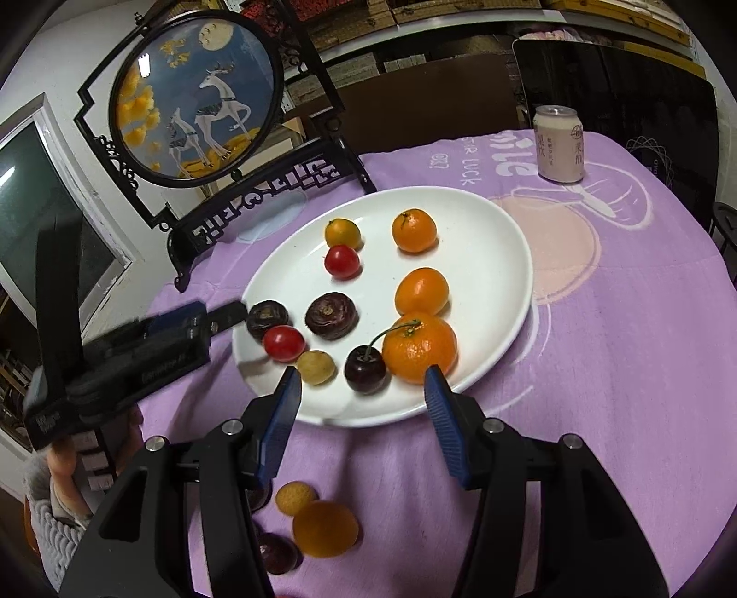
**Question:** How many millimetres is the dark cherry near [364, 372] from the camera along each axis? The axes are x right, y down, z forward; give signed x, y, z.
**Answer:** (0, 44, 168)

